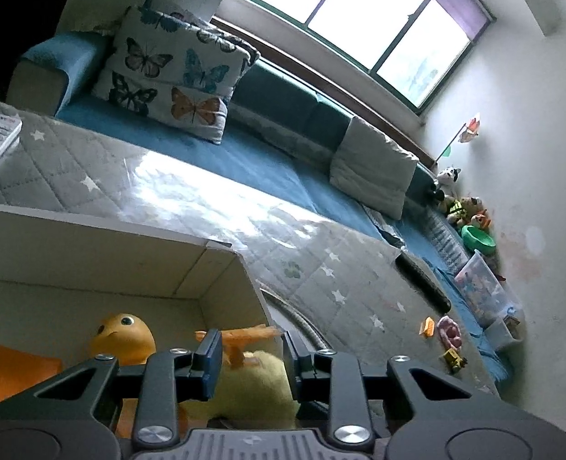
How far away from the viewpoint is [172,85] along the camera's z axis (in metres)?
1.283

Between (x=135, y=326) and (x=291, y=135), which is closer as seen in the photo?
(x=135, y=326)

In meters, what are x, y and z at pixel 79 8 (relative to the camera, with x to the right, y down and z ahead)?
(-0.982, -1.156, 1.206)

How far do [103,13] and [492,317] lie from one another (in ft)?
8.690

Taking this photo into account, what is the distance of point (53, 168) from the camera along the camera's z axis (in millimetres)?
305

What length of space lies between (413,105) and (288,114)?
63.81 inches

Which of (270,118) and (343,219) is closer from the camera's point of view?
(343,219)

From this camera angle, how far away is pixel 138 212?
33.8 centimetres

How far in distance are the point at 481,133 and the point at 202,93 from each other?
2.099 m

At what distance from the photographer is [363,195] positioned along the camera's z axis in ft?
6.451

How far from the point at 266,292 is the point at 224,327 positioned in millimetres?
104

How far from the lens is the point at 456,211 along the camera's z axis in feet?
7.258

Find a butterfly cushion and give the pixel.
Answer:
(179, 71)

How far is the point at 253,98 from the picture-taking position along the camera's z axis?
167.4 cm

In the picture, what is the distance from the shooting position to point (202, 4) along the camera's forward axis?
4.647ft

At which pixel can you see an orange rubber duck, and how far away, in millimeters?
(124, 337), 174 millimeters

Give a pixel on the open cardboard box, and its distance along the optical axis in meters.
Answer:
(68,250), 0.195 meters

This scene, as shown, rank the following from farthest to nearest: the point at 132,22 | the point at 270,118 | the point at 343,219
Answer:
the point at 270,118 → the point at 343,219 → the point at 132,22

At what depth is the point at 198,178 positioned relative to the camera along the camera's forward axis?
45.8cm

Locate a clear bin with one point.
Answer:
[483, 286]

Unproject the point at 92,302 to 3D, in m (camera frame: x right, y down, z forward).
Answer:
(-0.144, 0.053, 0.223)
